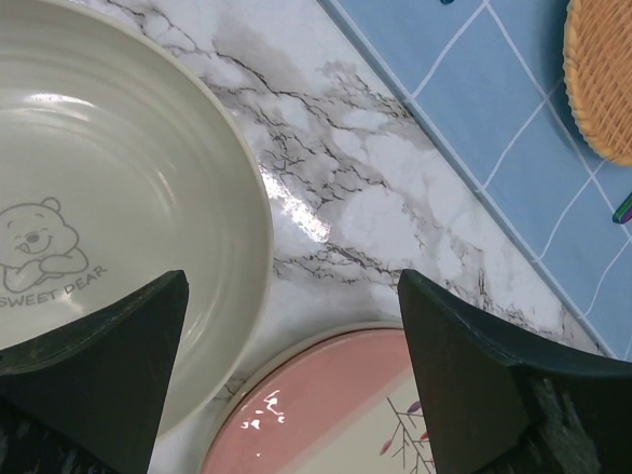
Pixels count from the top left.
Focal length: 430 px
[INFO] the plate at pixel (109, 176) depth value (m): 0.188
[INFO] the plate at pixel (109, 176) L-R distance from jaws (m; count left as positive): 0.082
